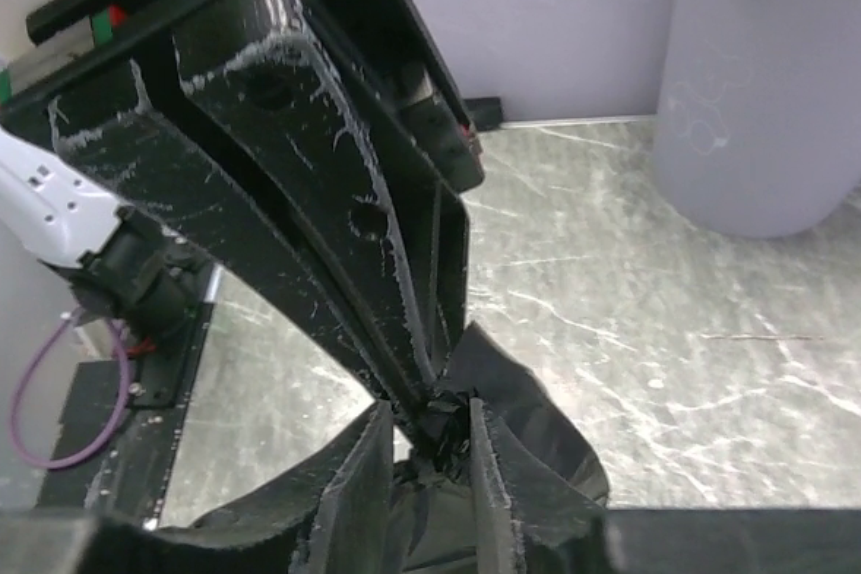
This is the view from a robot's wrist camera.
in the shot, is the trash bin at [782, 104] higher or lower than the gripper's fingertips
higher

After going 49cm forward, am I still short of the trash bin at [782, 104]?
no

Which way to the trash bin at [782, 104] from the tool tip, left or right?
right

